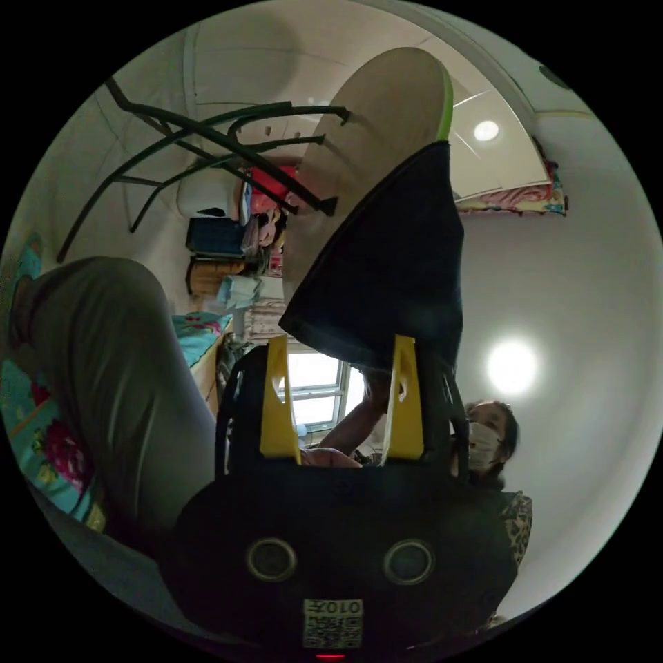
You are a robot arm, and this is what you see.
Prompt: how about the point at [315, 386], is it farther than 5.1 meters from the camera
Response: no

Prompt: Of the point at [466, 310] and the point at [207, 244], which is a longer way from the camera?
Response: I'd go with the point at [466, 310].

Prompt: From the camera's point of view, how much farther is the point at [318, 380] than the point at [190, 273]? Give it in metres. A rough figure will do.
Response: I'd say 2.0 meters.

Prompt: From the camera's point of view, which is nearer: the point at [482, 224] or the point at [324, 407]?
Response: It's the point at [482, 224].

Prompt: what is distance between the point at [324, 407] and the point at [482, 224]
Give it in metres. A rough figure will do.
Response: My estimate is 3.9 meters.

